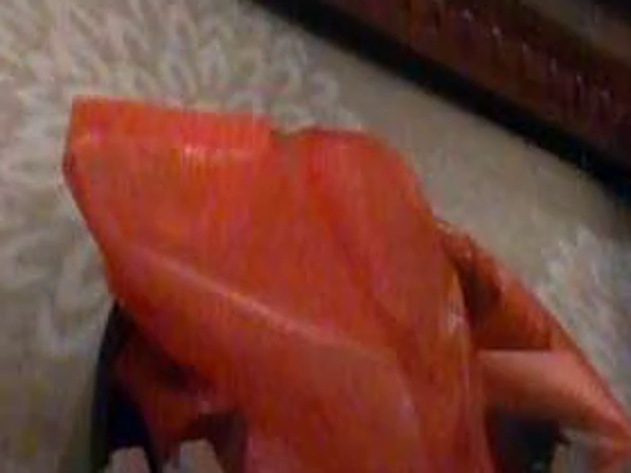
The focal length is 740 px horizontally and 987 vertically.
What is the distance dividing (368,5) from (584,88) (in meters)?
0.284

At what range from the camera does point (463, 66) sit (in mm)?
830

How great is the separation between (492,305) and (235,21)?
573 millimetres

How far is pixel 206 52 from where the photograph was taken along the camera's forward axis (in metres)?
0.777

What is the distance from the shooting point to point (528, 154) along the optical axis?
986mm

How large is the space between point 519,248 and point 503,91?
141mm

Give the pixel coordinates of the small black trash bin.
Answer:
(109, 395)

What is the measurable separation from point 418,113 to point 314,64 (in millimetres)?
143

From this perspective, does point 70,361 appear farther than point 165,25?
No

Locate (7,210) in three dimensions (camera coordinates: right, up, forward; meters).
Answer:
(-0.234, 0.016, 0.562)

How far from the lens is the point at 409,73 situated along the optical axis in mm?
951

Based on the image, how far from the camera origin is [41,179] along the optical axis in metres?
0.592

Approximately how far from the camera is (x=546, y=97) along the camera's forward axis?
2.836ft

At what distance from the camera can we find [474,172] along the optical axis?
90.3 centimetres

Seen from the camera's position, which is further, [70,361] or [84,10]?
[84,10]

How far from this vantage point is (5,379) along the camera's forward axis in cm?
49.6

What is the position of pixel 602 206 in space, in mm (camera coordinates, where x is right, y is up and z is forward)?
(399, 33, 1005)
